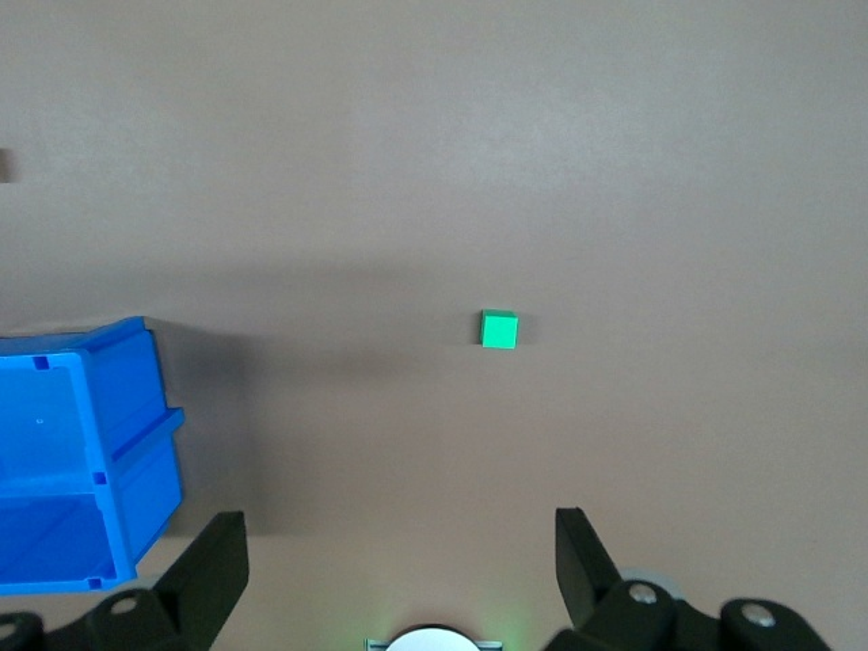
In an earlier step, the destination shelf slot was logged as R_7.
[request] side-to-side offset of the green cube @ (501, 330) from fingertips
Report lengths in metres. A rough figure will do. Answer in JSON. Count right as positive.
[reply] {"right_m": 0.08}
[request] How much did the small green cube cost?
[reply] I can't tell from the photo how much it cost.
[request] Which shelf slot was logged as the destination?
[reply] The destination shelf slot was logged as R_7.
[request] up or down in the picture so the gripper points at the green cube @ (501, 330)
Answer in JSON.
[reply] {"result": "up"}
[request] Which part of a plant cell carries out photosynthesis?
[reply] The chloroplast
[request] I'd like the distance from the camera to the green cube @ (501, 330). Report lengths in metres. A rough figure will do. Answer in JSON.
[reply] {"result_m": 0.56}
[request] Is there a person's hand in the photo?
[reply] No, there isn't.
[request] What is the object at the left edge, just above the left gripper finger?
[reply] A blue plastic bin
